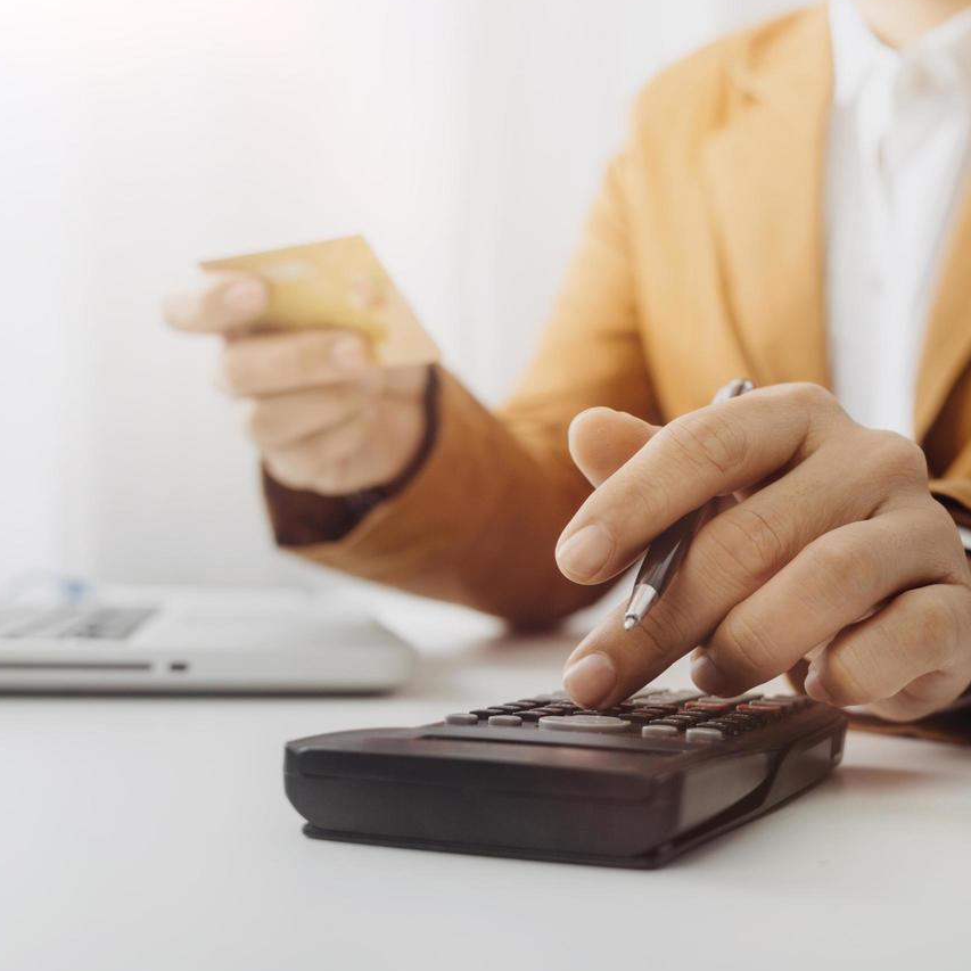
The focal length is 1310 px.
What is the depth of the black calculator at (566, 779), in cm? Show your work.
Opposite edges: (283, 765), (839, 765)
Real size ≈ 15.7 cm
Size in the image = 839 - 283 = 556 px
Distance from the camera = focal length * real size / size in the image = 1310 * 15.7 / 556 = 37.0 cm
